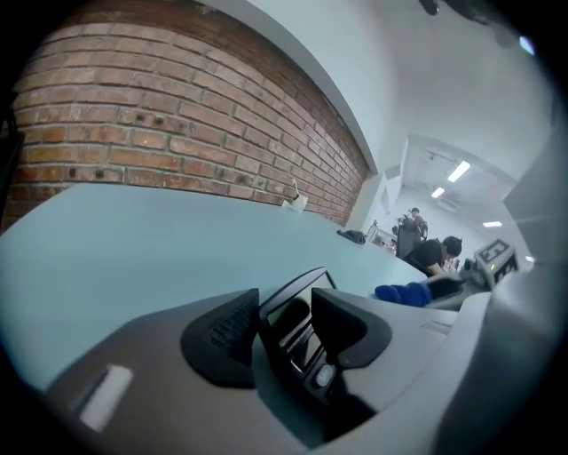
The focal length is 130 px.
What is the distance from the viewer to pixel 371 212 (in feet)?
5.110

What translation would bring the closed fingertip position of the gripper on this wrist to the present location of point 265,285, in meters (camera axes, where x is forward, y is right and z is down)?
(0.063, -0.032, 0.029)

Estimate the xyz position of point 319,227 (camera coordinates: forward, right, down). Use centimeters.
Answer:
(57.8, 15.8, 1.0)

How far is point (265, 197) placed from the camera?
0.657m

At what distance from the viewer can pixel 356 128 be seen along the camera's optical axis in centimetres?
73.9

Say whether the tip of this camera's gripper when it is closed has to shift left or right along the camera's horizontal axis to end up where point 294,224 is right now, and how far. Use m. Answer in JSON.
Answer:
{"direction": "right", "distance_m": 0.033}

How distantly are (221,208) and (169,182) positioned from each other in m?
0.212

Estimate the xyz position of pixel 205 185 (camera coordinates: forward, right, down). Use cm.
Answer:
(44.4, -28.7, -14.9)

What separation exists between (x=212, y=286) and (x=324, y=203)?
41.20 inches

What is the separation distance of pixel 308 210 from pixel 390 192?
2027mm

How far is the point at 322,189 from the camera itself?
0.960 meters

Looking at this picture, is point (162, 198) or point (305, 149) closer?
point (162, 198)

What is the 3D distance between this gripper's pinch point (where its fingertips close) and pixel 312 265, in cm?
16.9

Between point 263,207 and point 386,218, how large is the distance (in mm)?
3394

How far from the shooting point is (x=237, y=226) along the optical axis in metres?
0.316

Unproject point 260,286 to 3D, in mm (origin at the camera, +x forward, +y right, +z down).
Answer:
(168, -30, 81)

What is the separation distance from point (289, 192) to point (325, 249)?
1.517 ft

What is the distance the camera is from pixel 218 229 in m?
0.265

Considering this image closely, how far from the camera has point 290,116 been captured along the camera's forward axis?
1.751 ft

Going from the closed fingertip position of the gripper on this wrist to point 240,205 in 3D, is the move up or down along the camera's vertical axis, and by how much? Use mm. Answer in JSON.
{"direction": "up", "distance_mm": 128}

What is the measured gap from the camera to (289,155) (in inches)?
25.03

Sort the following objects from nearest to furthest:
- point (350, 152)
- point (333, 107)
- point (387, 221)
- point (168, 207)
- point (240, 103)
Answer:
point (168, 207)
point (240, 103)
point (333, 107)
point (350, 152)
point (387, 221)

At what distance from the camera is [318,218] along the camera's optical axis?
79.9cm

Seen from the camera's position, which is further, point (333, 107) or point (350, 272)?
point (333, 107)

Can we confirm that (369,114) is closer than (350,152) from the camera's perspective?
Yes

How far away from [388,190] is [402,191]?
4.554ft

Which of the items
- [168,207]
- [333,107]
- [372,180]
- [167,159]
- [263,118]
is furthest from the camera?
[372,180]
